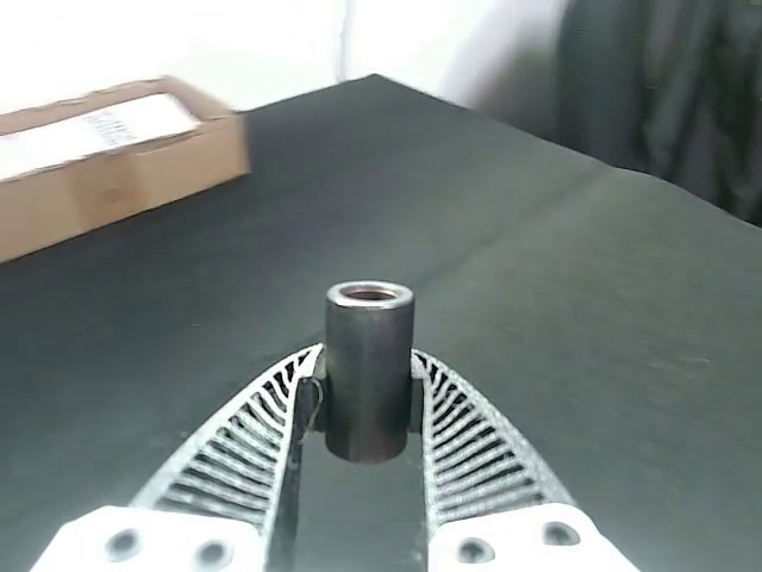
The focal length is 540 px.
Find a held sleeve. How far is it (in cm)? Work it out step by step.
Location: (369, 358)
Opposite edges: (361, 463), (373, 281)
Span in pixels = sqrt((373 - 361)^2 + (463 - 281)^2) = 182 px
Physical span: about 4.3 cm
Distance from the camera = focal length * physical span / span in pixels = 540 * 4.3 / 182 = 12.8 cm
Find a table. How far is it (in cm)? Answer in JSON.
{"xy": [572, 310], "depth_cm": 31.7}
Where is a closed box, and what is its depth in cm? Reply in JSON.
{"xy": [120, 166], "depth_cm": 35.8}
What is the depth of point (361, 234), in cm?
37.5
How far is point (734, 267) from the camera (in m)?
0.35
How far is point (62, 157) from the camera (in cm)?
37.3
